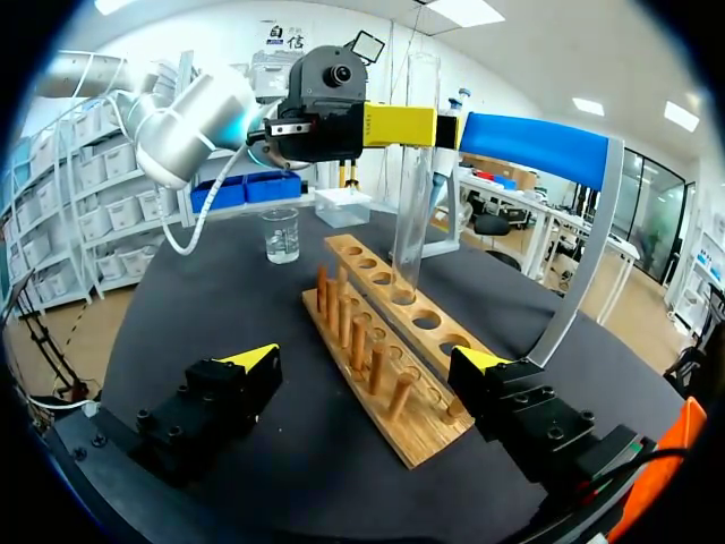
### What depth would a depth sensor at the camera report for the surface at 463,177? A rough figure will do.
about 1890 millimetres

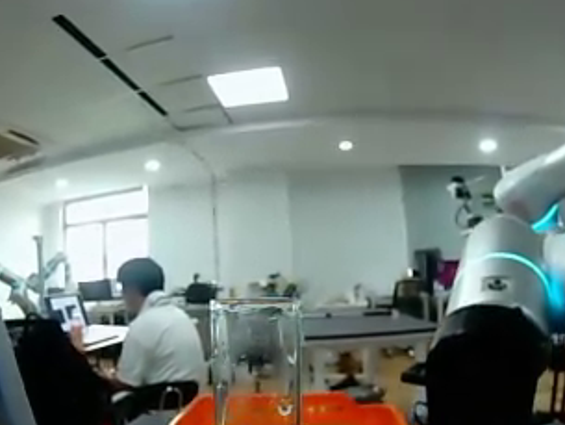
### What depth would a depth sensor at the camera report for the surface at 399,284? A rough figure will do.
about 4603 millimetres

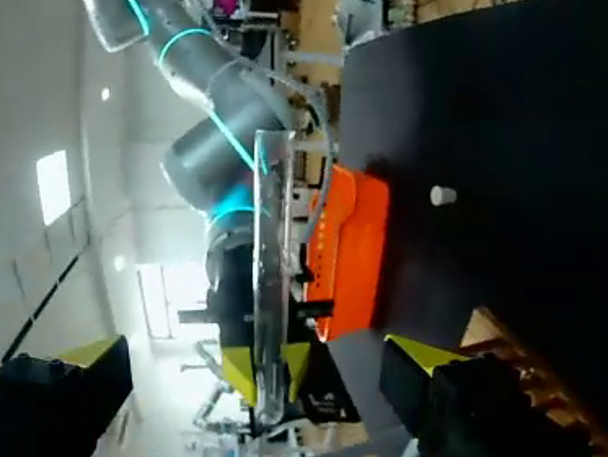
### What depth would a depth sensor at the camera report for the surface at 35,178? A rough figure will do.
about 2253 millimetres

